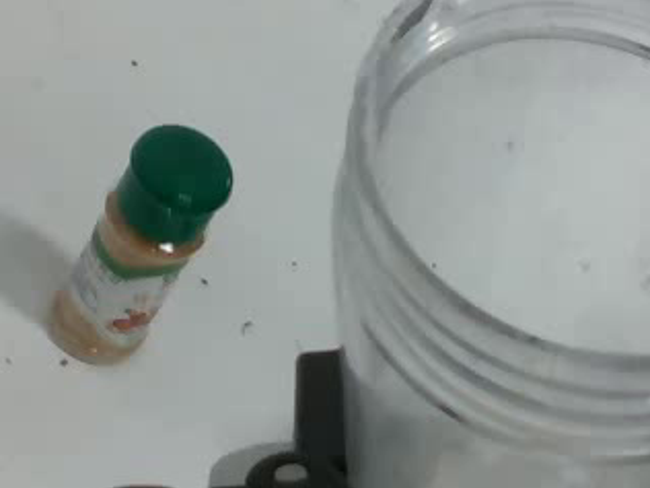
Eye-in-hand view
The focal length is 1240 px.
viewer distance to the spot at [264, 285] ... 53.7cm
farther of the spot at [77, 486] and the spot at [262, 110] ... the spot at [262, 110]
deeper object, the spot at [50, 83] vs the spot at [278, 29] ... the spot at [278, 29]
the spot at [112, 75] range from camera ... 57.1cm
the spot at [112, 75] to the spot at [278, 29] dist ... 11.0cm
